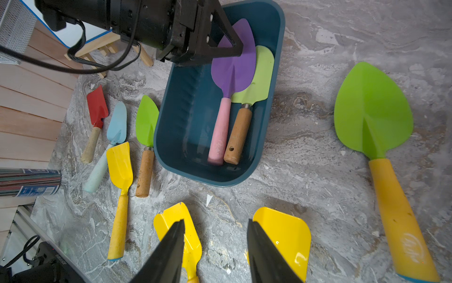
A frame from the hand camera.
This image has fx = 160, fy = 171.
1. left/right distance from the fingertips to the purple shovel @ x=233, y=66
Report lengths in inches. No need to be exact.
1in to the right.
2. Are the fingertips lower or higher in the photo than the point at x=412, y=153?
Lower.
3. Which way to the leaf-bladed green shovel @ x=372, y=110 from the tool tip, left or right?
Right.
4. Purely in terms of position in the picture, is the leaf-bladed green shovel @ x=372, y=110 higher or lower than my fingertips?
Higher.
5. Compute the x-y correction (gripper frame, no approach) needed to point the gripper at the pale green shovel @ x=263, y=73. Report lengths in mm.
71mm to the right and 63mm up.
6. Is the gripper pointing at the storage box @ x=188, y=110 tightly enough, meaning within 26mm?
No.
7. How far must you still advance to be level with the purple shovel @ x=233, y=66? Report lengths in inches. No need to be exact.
9in.
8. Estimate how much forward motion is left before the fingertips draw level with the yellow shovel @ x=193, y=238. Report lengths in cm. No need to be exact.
9cm.
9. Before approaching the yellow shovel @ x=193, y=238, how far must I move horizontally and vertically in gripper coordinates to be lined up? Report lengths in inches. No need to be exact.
2in to the left and 6in down.
